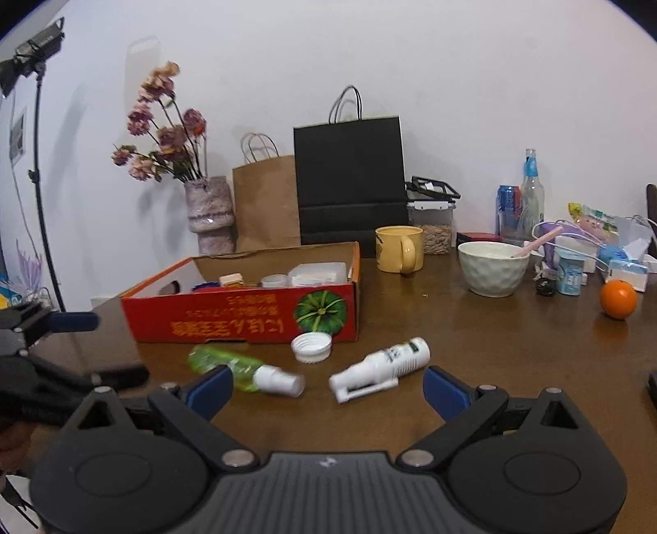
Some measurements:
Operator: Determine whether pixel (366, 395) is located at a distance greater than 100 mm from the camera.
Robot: yes
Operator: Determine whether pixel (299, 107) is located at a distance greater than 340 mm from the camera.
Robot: yes
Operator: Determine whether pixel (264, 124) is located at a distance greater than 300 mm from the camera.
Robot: yes
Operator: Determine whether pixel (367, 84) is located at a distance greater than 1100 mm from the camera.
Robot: no
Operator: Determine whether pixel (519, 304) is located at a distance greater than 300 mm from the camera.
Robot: yes
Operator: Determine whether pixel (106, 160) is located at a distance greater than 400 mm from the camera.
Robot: yes
